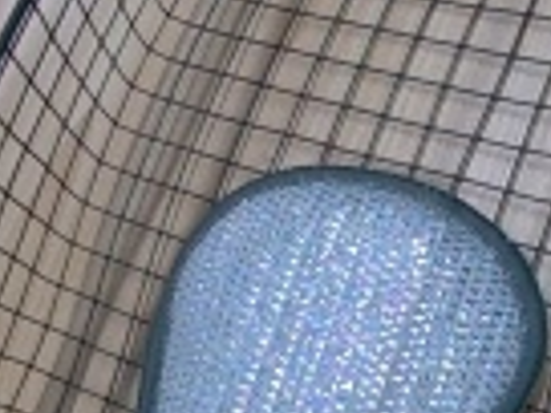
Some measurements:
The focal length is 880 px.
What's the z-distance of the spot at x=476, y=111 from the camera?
Roughly 25.3 centimeters from the viewpoint.
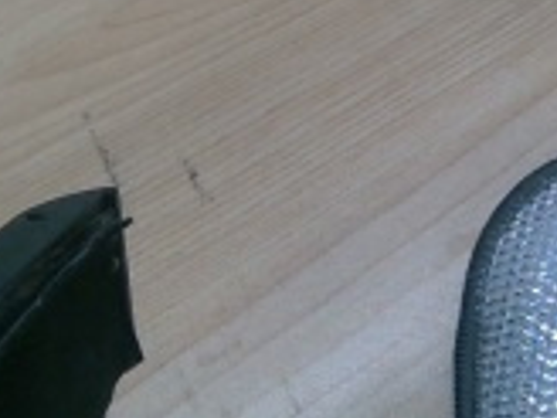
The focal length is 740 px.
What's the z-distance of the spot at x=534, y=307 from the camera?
Roughly 16.8 centimeters from the viewpoint.
